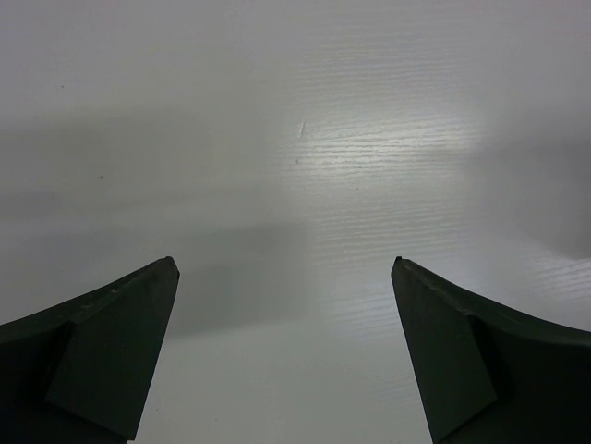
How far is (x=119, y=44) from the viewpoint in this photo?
0.202m

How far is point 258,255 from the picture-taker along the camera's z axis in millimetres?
236

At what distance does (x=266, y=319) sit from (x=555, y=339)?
0.654 feet

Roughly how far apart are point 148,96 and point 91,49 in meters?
0.038

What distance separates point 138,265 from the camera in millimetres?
224

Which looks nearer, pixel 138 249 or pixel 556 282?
pixel 138 249

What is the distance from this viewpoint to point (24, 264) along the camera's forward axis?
213 millimetres

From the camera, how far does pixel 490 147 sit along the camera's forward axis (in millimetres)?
250

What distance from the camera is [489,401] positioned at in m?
0.074

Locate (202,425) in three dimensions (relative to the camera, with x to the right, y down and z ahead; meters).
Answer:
(-0.067, 0.142, 0.250)

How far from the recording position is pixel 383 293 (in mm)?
255

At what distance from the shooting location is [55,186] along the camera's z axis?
209mm

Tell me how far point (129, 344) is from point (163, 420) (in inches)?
6.73

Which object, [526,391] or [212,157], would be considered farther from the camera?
[212,157]

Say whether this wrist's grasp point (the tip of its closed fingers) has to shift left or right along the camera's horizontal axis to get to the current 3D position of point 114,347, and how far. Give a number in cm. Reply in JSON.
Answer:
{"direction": "left", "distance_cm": 4.5}

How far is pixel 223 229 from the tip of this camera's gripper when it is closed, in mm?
91

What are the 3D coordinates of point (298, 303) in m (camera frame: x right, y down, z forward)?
(0.000, 0.055, 0.246)

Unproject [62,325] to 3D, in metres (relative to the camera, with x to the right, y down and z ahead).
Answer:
(-0.054, 0.023, 0.082)

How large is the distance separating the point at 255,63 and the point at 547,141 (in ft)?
0.691

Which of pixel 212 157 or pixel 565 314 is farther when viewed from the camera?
pixel 565 314

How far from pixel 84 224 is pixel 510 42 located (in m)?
0.297

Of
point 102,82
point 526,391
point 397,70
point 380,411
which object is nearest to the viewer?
point 526,391

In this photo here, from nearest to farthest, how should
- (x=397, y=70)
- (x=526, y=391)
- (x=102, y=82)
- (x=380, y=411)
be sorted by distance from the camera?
(x=526, y=391) < (x=102, y=82) < (x=397, y=70) < (x=380, y=411)

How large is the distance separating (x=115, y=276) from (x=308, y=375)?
0.479 feet

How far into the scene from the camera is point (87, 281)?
221mm

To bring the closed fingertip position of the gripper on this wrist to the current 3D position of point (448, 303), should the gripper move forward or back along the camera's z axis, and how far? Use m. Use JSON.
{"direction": "back", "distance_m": 0.054}

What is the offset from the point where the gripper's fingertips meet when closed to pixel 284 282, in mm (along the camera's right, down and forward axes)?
(-3, 22, 93)
